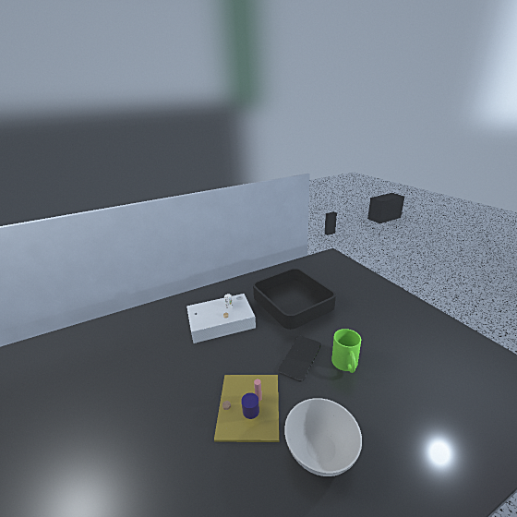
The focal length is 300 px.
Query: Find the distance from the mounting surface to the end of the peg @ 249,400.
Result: ~4.0 cm
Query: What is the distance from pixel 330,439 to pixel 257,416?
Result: ~17.4 cm
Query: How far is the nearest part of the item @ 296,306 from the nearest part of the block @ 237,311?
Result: ~4.5 cm
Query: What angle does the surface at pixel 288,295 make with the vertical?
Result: ~90°
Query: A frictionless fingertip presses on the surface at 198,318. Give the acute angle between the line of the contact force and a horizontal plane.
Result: ~89°
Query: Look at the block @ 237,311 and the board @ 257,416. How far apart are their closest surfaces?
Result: ~16.3 cm
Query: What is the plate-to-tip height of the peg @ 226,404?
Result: ~0.7 cm
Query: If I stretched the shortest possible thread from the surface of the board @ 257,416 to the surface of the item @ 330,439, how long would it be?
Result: ~3.2 cm
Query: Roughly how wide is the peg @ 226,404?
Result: ~2.0 cm
